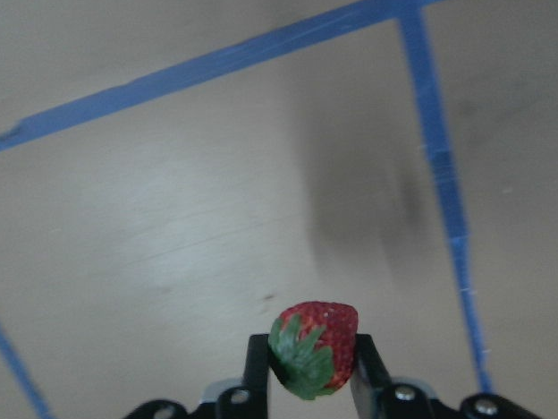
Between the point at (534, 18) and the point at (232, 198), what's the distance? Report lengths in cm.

14.0

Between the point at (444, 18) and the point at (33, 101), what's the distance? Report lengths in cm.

17.6

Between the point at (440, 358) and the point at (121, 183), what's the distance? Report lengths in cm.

17.7

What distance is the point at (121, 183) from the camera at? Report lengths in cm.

19.2

